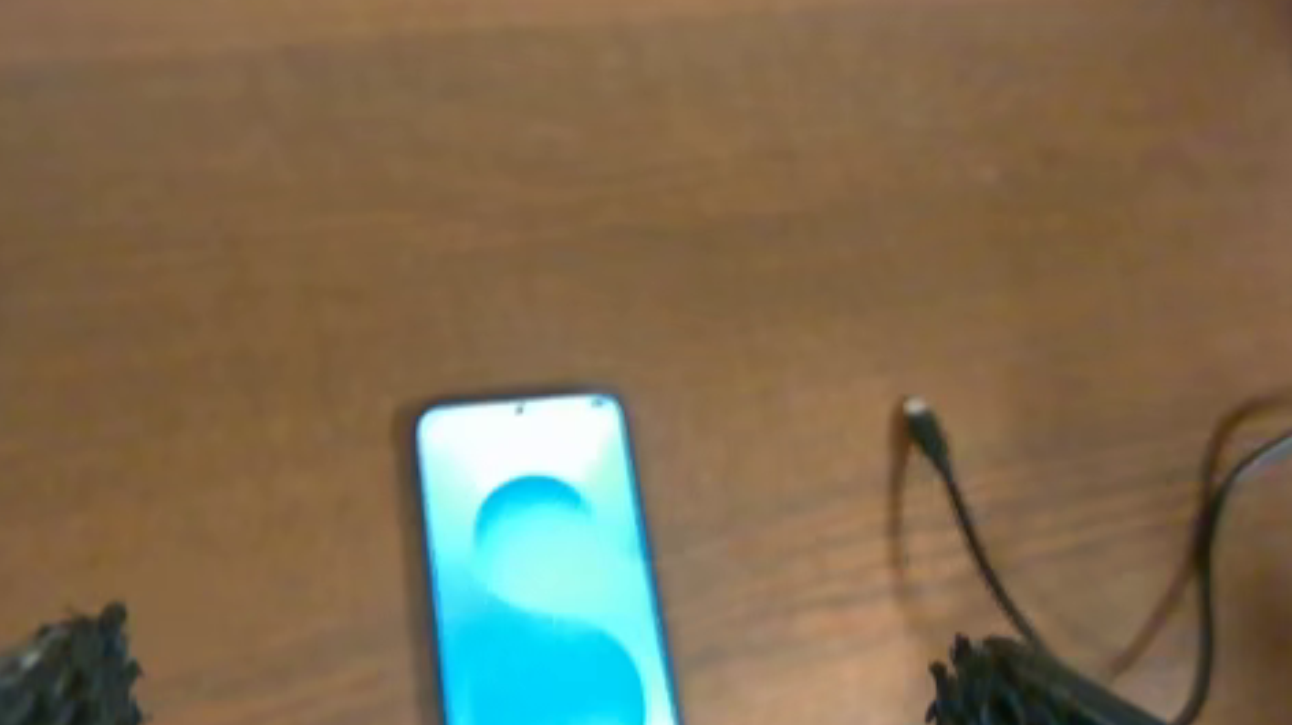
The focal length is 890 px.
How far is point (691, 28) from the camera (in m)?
0.409
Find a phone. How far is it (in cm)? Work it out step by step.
Location: (562, 718)
Opposite edges: (435, 641), (658, 617)
Size in the image = sqrt((658 - 435)**2 + (641 - 617)**2) = 224 px
True size ~ 7.4 cm
Distance from the camera = focal length * true size / size in the image = 890 * 7.4 / 224 = 29.4 cm
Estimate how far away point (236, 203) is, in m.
0.332
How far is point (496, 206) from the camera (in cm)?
35.3
